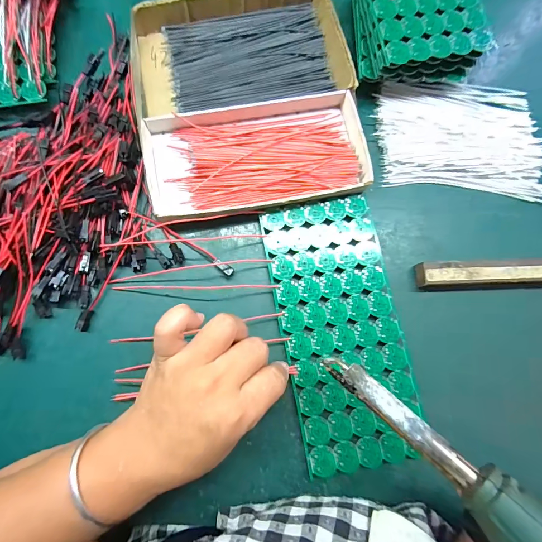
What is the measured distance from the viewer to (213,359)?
0.684ft

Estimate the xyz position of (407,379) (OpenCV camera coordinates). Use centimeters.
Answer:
(11.0, 8.8, 27.7)

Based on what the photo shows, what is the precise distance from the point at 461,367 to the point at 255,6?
44.2 cm

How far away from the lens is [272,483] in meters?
0.258

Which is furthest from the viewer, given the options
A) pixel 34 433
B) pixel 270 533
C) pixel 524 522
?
pixel 34 433

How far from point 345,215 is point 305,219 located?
0.036m

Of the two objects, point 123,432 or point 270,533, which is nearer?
point 270,533

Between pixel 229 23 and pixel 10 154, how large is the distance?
9.03 inches

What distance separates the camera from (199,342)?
0.208 m

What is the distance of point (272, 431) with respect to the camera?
0.878 feet

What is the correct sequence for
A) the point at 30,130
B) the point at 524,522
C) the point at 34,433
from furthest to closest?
the point at 30,130
the point at 34,433
the point at 524,522

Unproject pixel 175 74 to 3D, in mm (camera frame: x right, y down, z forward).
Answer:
(-88, -179, 304)

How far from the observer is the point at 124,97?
30.5 cm

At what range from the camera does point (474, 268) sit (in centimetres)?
29.4

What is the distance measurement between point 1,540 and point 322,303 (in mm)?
252

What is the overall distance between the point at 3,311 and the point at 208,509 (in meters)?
0.226

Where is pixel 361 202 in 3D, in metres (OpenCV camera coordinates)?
(0.080, -0.060, 0.304)

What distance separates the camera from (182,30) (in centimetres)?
31.3

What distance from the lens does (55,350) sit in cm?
25.8

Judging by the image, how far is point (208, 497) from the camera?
0.827 feet

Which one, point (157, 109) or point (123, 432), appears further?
point (157, 109)

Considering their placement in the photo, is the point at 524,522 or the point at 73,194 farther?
the point at 73,194
